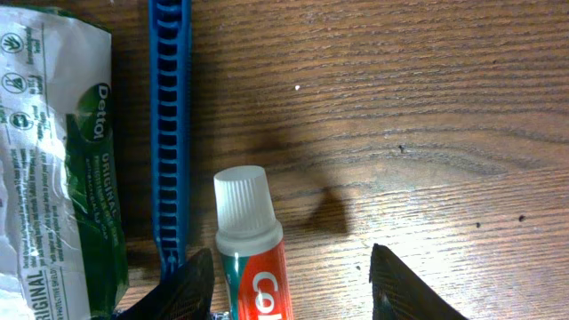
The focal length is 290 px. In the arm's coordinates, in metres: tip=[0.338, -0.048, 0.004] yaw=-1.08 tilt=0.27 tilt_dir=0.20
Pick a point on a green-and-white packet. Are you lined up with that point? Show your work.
Green-and-white packet: at (64, 276)
Going straight down, the gripper lands at: (281, 265)
Gap right in the picture ≈ -0.060 m
Gap up in the picture ≈ 0.006 m, after correcting for the viewing angle (in raw pixels, the point is below the landing spot)
Picture right, in the arm's axes = (cos(yaw), sin(yaw)) = (cos(-1.08), sin(-1.08)) = (0.471, -0.882)
Picture up, in the arm's axes = (-sin(yaw), cos(yaw)) = (0.882, 0.471)
Move = gap right * picture right + gap up * picture up = -0.060 * (0.471, -0.882) + 0.006 * (0.882, 0.471) = (-0.023, 0.056) m
Goal = tip + move = (0.338, -0.048) + (-0.023, 0.056) = (0.315, 0.008) m
Distance to move = sqrt((-0.023)^2 + 0.056^2) = 0.061 m
Lined up (within 0.02 m)? 0.061 >= 0.02, so no
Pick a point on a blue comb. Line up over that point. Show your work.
Blue comb: at (174, 27)
Going straight down, the gripper lands at: (281, 265)
Gap right in the picture ≈ -0.031 m
Gap up in the picture ≈ 0.074 m
Picture right, in the arm's axes = (cos(yaw), sin(yaw)) = (cos(-1.08), sin(-1.08)) = (0.471, -0.882)
Picture up, in the arm's axes = (-sin(yaw), cos(yaw)) = (0.882, 0.471)
Move = gap right * picture right + gap up * picture up = -0.031 * (0.471, -0.882) + 0.074 * (0.882, 0.471) = (0.051, 0.062) m
Goal = tip + move = (0.338, -0.048) + (0.051, 0.062) = (0.389, 0.014) m
Distance to move = sqrt(0.051^2 + 0.062^2) = 0.080 m
Lined up before moving (within 0.02 m)? 0.080 >= 0.02, so no
